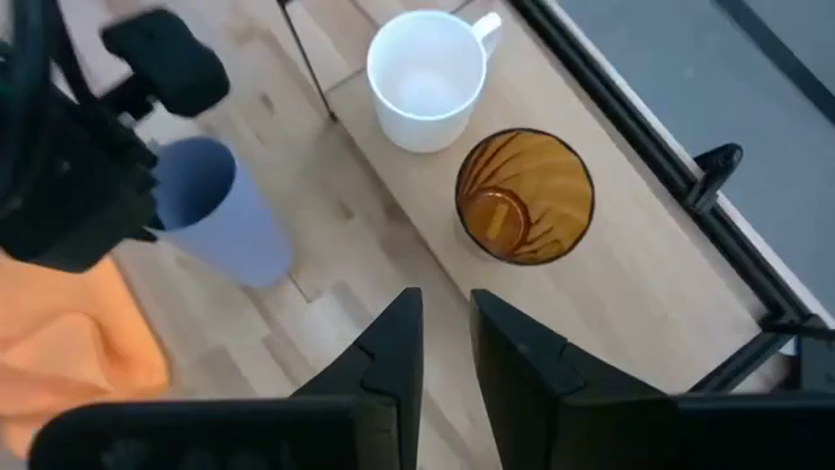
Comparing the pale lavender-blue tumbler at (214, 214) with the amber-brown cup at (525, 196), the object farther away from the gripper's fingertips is the amber-brown cup.
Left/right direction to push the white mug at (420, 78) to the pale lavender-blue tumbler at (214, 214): left.
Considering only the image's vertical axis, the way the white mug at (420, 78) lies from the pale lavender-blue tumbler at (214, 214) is up.
